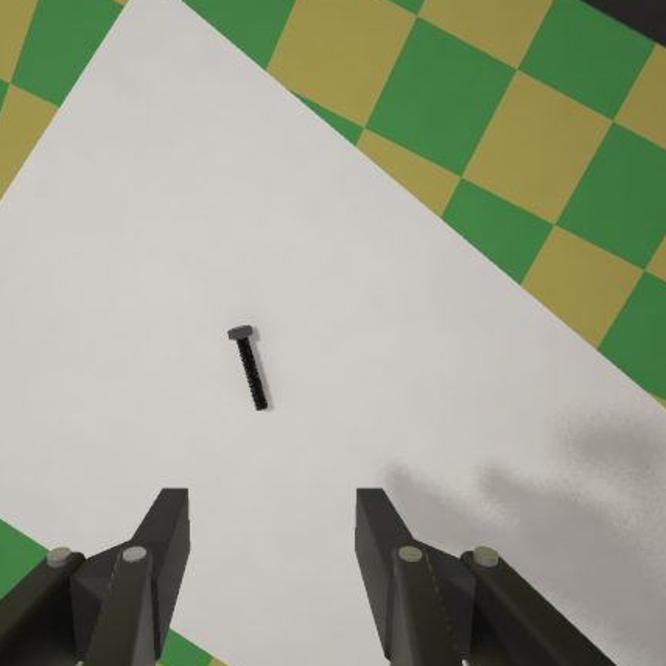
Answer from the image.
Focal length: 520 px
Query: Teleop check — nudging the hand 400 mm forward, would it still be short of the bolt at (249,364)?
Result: Nope
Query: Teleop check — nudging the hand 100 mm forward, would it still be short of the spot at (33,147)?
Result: Yep
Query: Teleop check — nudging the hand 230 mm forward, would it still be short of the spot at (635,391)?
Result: Nope
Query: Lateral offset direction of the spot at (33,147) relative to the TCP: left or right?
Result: Left
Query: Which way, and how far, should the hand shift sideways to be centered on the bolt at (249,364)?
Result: Left: 0.5 in
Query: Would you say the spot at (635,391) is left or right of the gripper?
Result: Right
